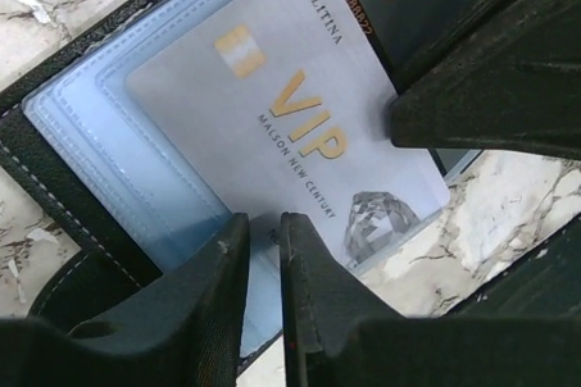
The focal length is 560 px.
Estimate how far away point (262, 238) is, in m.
0.152
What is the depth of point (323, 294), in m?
0.089
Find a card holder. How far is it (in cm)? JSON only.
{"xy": [8, 136], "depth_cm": 12.3}
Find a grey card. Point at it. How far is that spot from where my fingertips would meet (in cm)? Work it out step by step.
Where the fingertips would meet: pixel (263, 224), depth: about 14.9 cm
Grey card: pixel (264, 91), depth: about 14.0 cm
Ahead = object depth - fingertip depth = 14.0 - 14.9 = -0.9 cm
Right of the fingertips: about 0.1 cm
Down from the fingertips: about -3.5 cm
Straight-line distance = sqrt(ahead^2 + right^2 + down^2) = sqrt((-0.9)^2 + 0.1^2 + (-3.5)^2) = 3.6 cm
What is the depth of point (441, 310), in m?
0.207
